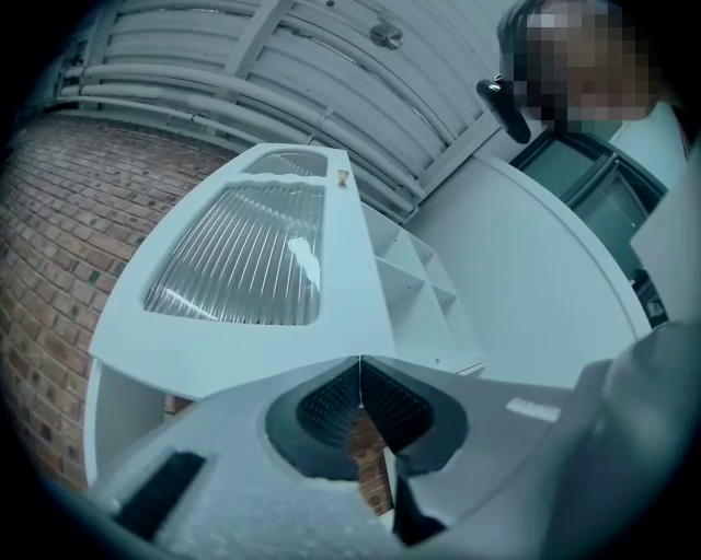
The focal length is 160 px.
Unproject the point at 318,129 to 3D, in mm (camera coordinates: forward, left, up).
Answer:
(819, 220, 942)

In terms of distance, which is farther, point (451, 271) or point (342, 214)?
point (451, 271)

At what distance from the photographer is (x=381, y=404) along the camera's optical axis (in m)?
0.082

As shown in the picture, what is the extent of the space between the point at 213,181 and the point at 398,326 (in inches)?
27.24

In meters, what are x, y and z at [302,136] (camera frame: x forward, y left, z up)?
(0.823, 0.316, 0.898)

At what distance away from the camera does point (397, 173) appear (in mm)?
1067

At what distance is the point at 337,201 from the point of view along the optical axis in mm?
227

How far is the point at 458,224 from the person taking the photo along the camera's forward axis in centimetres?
111.9

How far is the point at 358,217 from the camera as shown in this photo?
0.217 meters

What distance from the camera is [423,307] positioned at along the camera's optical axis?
1.833ft

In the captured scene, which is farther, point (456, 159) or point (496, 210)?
point (456, 159)

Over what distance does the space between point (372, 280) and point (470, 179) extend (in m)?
1.580

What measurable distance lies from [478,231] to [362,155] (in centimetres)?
96.0

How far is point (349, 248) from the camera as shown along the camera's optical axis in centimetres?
17.5

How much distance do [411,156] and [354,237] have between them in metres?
1.664

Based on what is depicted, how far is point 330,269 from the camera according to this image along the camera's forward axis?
0.504ft

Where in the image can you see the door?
[246,257]

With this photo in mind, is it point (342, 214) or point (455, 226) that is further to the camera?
point (455, 226)
